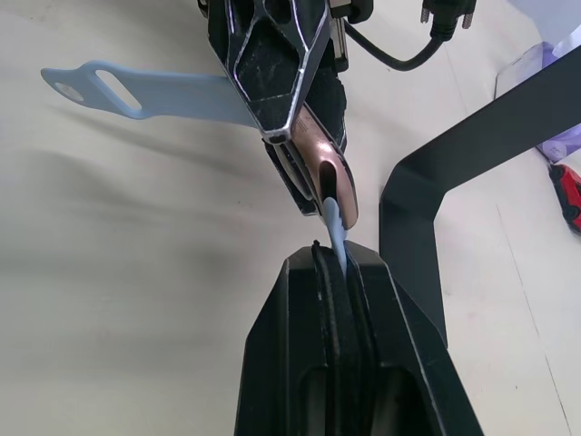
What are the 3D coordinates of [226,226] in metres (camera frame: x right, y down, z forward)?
(-0.030, 0.005, 0.171)

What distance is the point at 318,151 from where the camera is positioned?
0.08 m

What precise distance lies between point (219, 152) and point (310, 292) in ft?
0.44

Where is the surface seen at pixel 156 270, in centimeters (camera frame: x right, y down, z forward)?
(-5.4, 2.2, 14.5)

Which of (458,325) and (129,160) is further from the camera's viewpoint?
(458,325)

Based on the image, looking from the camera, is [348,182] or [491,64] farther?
[491,64]

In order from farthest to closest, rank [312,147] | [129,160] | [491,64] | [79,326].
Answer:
1. [491,64]
2. [129,160]
3. [79,326]
4. [312,147]

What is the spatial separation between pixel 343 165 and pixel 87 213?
0.357 ft

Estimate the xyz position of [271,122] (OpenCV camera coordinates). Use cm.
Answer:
(-0.4, -1.8, 7.1)

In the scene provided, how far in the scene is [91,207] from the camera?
0.14 meters

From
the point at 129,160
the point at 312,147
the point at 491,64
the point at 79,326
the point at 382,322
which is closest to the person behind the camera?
the point at 382,322

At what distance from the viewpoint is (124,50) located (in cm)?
18.1

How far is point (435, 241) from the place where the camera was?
259 mm

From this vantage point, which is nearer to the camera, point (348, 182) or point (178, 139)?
point (348, 182)

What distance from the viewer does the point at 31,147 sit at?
0.459ft

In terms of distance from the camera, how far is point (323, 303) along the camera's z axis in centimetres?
6.6

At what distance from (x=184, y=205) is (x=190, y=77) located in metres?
0.08

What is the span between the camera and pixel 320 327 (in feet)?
0.20

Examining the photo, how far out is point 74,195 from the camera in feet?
0.46

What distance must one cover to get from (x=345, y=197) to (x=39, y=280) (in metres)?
0.11

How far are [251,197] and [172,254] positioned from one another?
53 millimetres

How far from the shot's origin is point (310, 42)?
0.242 ft

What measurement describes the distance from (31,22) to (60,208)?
9.3cm
